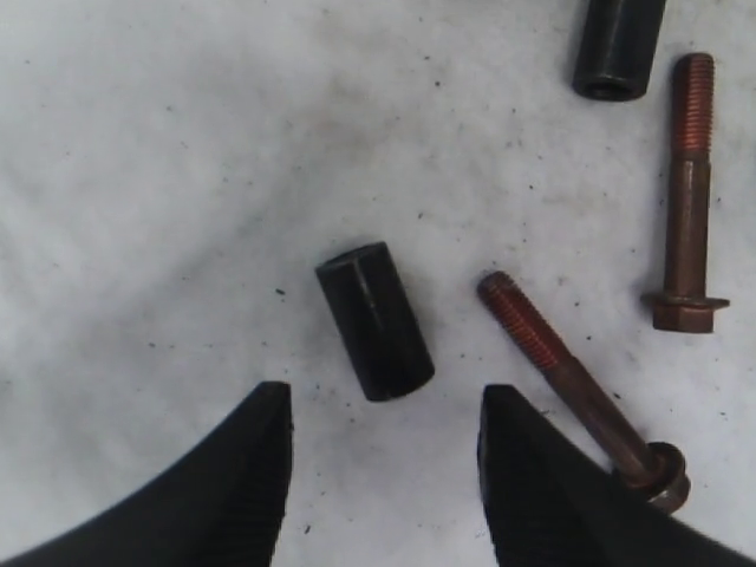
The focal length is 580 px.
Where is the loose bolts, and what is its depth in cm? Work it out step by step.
Location: (567, 372)
Edges: (477, 290), (684, 501)
Apparent size = √((684 - 477)² + (501 - 290)²) = 296 px
True size ≈ 7.2 cm
Distance = focal length · true size / apparent size = 580 · 7.2 / 296 = 14.1 cm
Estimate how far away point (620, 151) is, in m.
0.155
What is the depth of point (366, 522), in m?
0.145
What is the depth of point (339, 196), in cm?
14.0
